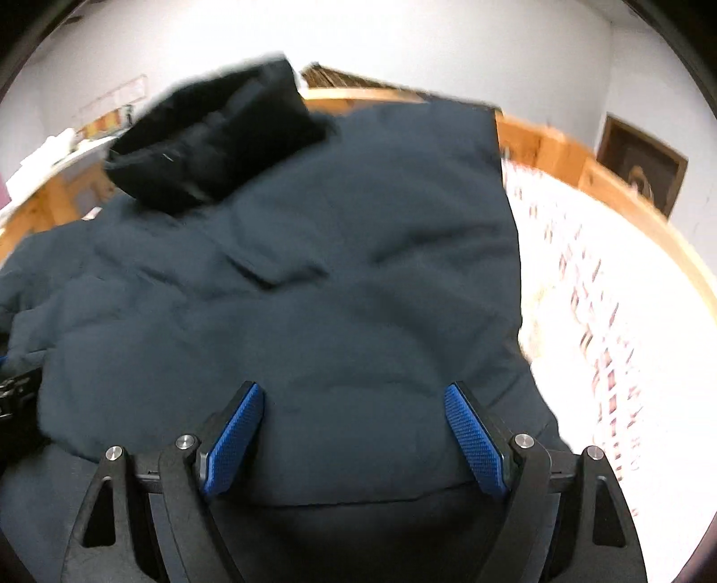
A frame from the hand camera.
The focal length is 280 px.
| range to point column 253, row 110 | 14.9 cm |
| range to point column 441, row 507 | 8.1 cm |
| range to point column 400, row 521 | 8.0 cm |
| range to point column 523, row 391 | 9.7 cm |
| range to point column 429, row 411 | 10.3 cm |
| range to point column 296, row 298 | 13.6 cm |
